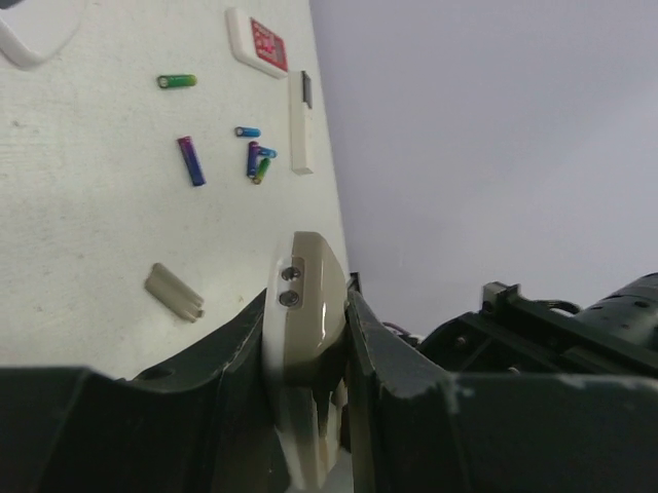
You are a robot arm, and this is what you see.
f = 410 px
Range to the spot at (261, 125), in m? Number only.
0.498
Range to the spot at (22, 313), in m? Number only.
0.209
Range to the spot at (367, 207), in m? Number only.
0.808
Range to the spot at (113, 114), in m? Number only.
0.278
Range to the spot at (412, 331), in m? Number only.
0.841
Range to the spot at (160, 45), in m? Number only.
0.330
